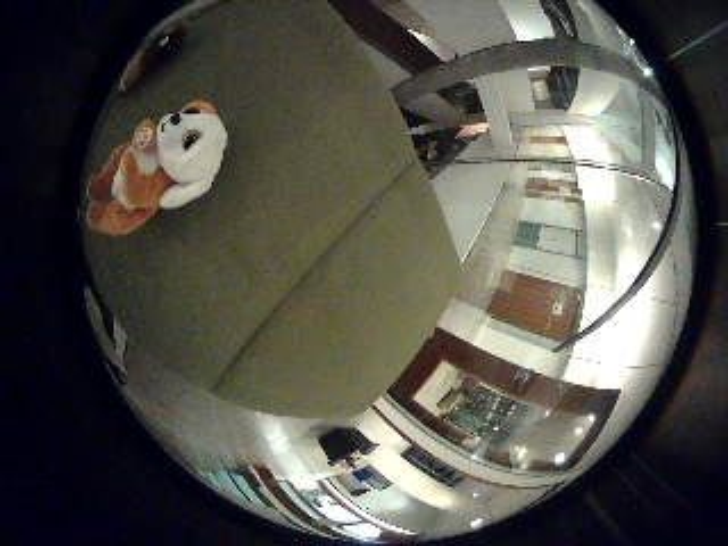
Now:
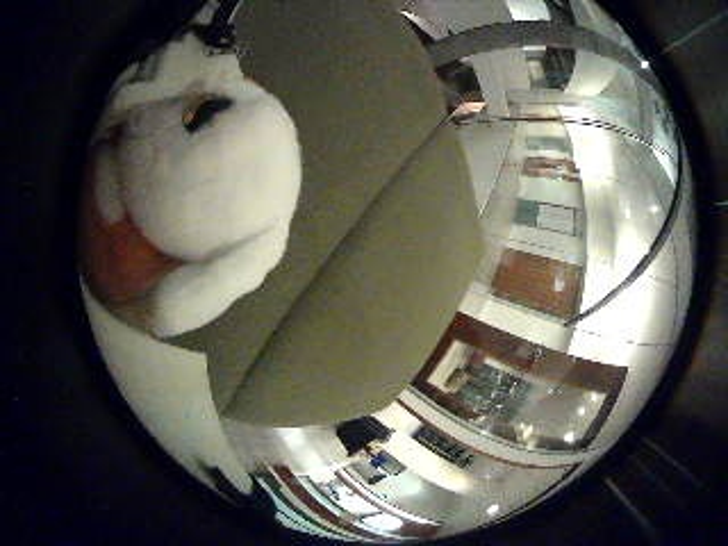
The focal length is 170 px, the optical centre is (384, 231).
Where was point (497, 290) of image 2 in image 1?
[494, 314]
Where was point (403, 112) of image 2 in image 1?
[364, 169]
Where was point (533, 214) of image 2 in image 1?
[533, 236]
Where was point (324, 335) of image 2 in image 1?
[295, 337]
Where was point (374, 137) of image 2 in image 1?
[335, 194]
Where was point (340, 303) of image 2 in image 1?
[307, 314]
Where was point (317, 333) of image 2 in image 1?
[290, 334]
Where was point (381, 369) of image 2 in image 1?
[348, 376]
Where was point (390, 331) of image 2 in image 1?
[354, 342]
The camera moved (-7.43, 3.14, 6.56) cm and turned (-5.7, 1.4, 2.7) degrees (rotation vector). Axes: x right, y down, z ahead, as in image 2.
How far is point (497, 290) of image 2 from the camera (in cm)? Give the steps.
Same point in image 1: (494, 314)
Lens distortion: too large to triangulate
Depth ≈ 275.6 cm
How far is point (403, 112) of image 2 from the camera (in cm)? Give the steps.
Same point in image 1: (364, 169)
Lens distortion: too large to triangulate
Depth ≈ 20.7 cm
